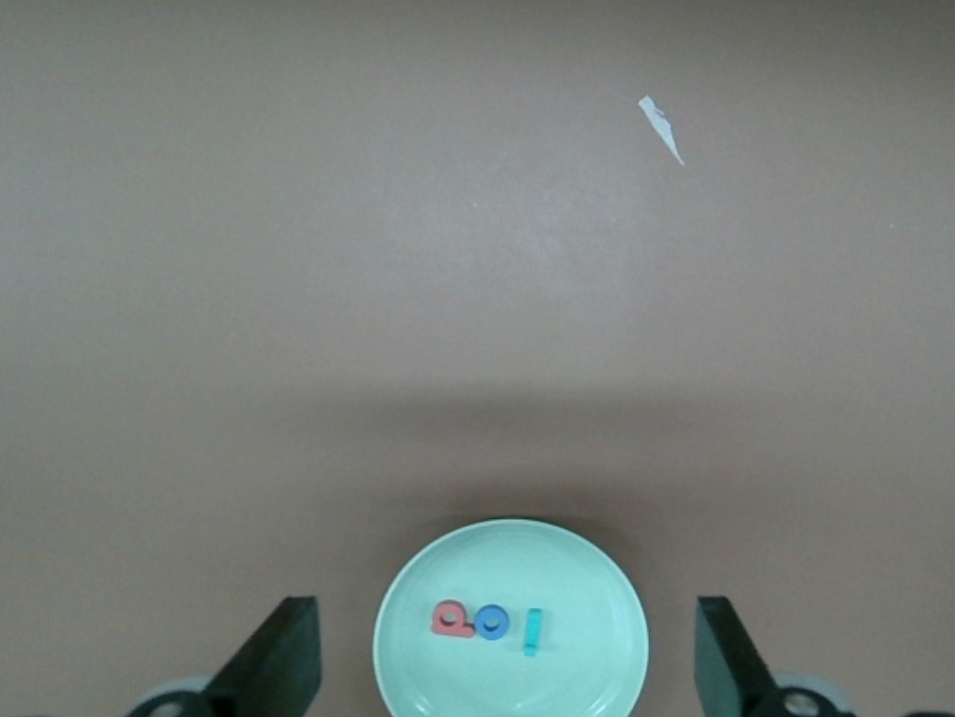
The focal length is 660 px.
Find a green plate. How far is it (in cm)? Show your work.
Position in the image: (479, 700)
Edge pixels: (375, 642), (647, 642)
Apparent size = 647 - 375 = 272 px
Actual size ~ 19.8 cm
Distance = focal length * actual size / apparent size = 660 * 19.8 / 272 = 48.0 cm
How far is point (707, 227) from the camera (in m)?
0.475
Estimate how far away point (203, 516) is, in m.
0.485
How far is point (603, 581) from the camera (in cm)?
48.8
